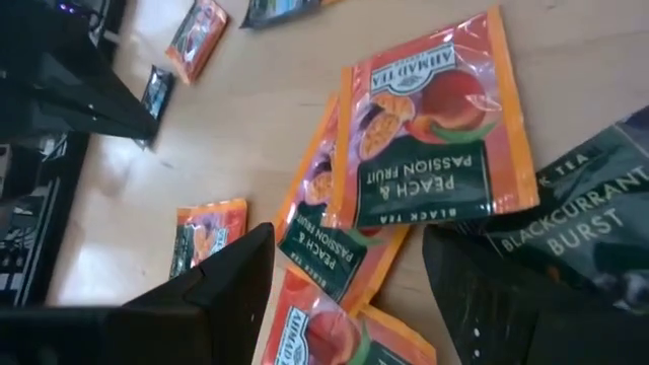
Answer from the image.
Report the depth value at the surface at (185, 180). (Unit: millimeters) 245 millimeters
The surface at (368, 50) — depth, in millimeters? 149 millimeters
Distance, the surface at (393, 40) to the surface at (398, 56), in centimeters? 1.6 centimeters
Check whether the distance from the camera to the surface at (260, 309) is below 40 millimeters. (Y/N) N
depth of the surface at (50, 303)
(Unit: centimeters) 44.0 centimeters
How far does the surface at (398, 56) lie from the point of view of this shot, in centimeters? 12.9 centimeters
